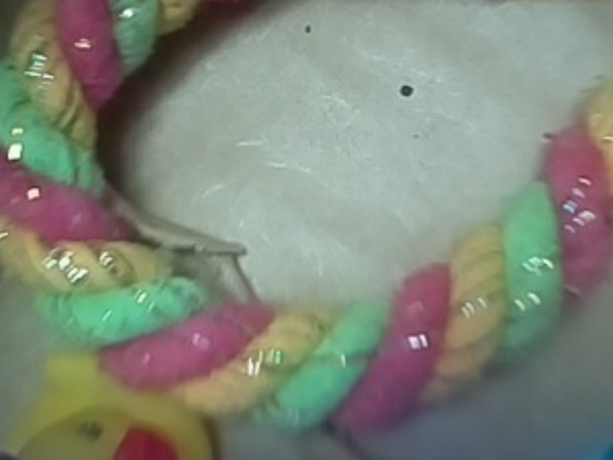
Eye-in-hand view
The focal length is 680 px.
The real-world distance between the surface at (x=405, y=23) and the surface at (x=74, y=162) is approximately 5.8 cm.
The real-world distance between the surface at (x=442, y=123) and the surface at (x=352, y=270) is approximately 2.8 cm.
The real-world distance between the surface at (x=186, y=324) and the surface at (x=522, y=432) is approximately 5.6 cm.
